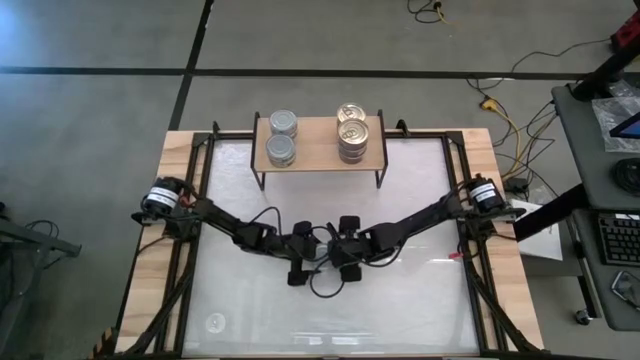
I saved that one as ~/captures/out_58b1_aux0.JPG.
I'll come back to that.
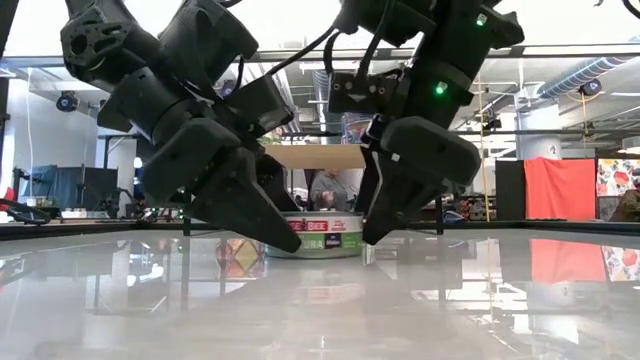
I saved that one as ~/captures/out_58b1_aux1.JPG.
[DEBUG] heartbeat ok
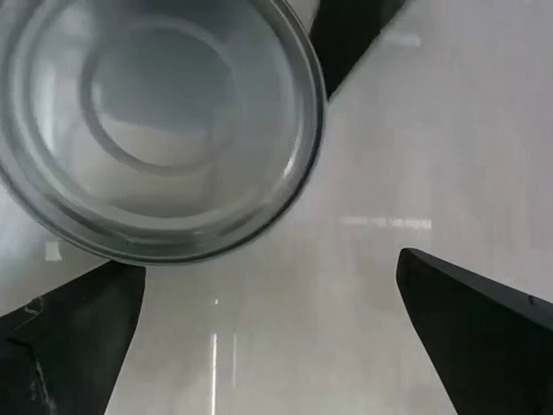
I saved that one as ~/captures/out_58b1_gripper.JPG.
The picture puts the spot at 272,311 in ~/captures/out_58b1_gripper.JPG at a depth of 13.9 centimeters.
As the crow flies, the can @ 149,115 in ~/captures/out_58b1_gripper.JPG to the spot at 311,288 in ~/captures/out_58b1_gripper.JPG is 8.6 centimeters.
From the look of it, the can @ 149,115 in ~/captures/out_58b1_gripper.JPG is 10.5 centimeters from the camera.
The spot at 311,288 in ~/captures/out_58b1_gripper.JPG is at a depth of 14.5 centimeters.
